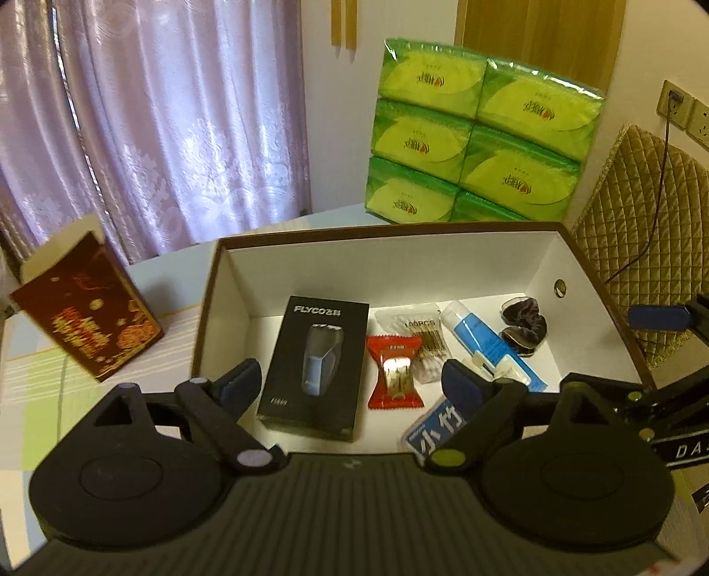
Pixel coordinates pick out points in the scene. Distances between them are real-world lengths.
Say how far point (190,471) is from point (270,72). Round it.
1.13 metres.
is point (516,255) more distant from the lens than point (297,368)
Yes.
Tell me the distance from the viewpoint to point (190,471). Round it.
0.05 metres.
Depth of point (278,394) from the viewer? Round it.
0.24 metres.
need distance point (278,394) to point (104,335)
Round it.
0.18 metres.
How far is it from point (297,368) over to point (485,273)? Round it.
0.21 metres.
